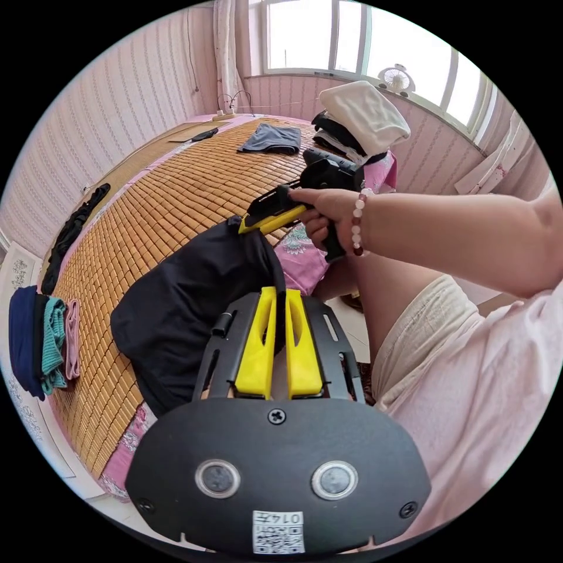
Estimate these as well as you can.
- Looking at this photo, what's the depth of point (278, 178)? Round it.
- Roughly 20 in.
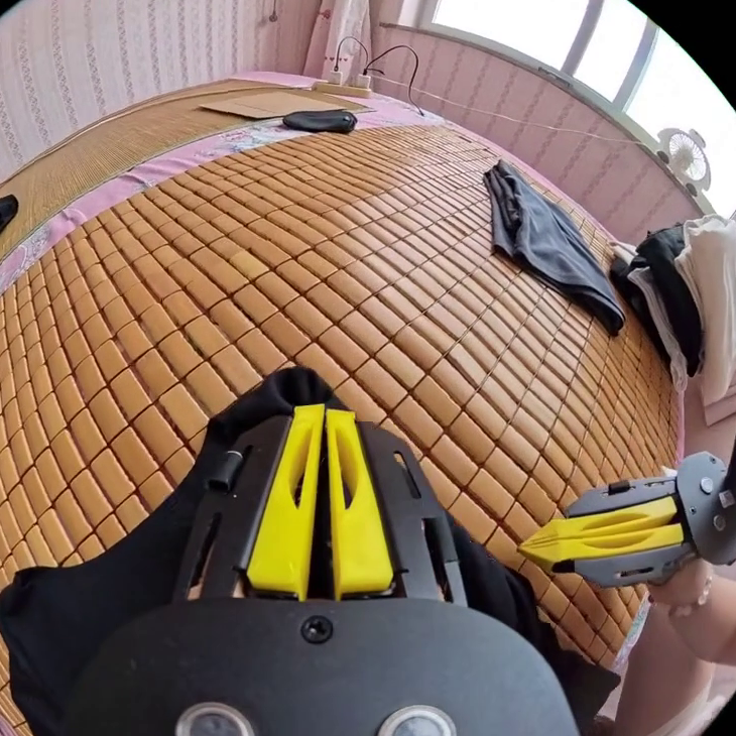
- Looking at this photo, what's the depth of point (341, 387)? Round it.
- Roughly 10 in.
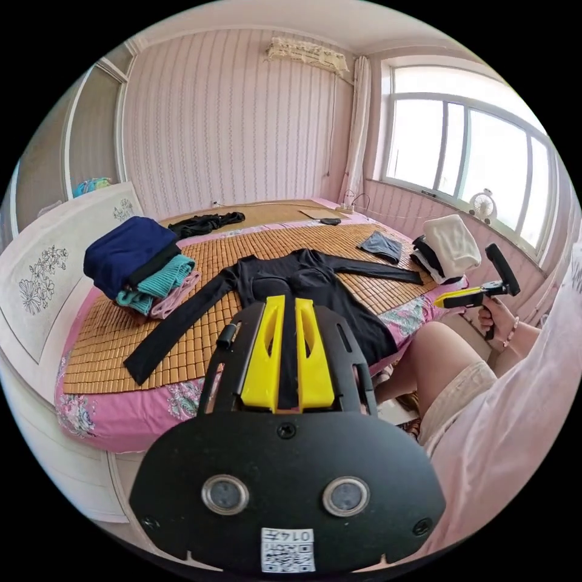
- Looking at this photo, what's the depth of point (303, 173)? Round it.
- Roughly 82 in.
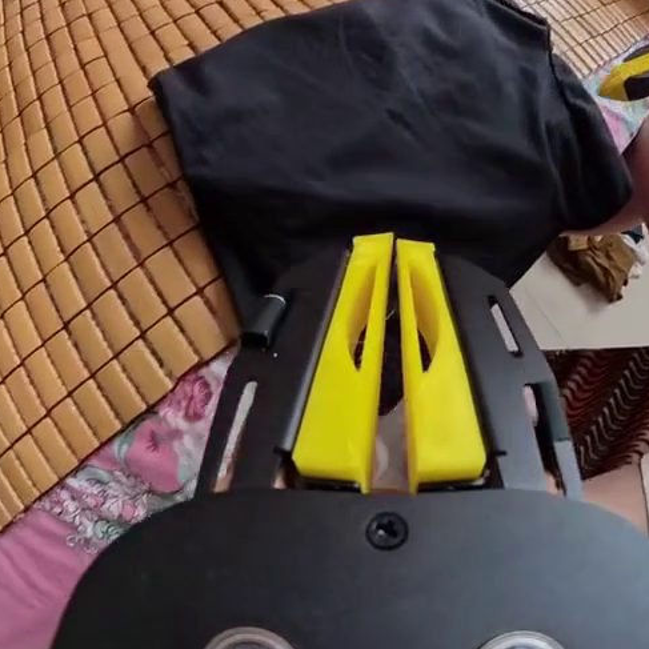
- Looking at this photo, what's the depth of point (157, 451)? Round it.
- Roughly 11 in.
